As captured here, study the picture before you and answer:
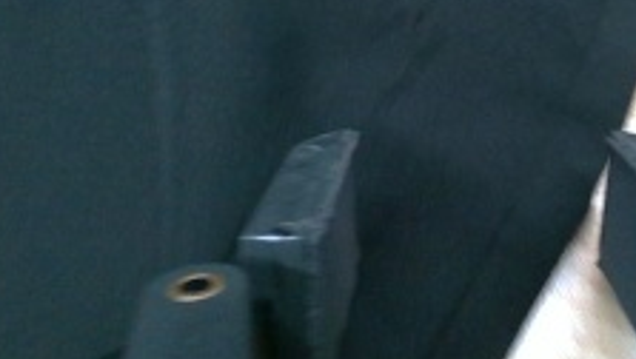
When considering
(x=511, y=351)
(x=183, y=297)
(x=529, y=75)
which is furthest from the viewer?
(x=529, y=75)

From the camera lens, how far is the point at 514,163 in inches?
4.67

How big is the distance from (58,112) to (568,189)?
0.120m

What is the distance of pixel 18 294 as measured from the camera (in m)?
0.137

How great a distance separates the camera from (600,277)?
0.101m

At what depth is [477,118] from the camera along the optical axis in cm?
12.6

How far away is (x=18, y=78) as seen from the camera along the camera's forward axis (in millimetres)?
168

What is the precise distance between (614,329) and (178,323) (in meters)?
0.078

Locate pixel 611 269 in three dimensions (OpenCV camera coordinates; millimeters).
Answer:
(46, 14, 92)

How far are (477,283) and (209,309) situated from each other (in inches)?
2.24

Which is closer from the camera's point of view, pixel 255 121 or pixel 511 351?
pixel 511 351

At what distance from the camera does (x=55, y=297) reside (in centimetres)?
13.5

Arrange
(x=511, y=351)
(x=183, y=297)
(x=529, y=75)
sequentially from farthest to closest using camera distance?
(x=529, y=75) > (x=511, y=351) > (x=183, y=297)

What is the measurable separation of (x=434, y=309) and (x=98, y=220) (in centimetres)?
7.5

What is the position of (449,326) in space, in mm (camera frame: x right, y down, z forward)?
(23, 25, 105)

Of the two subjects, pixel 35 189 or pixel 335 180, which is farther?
pixel 35 189

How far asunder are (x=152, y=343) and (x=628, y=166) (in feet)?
0.215

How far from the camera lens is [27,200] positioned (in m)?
0.149

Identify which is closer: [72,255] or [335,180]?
[335,180]

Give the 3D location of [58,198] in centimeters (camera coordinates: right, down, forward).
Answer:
(-5.5, 0.4, 14.7)

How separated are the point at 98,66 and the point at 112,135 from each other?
0.023 metres

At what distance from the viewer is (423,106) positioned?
0.430 feet

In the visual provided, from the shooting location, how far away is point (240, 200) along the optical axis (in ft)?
0.441
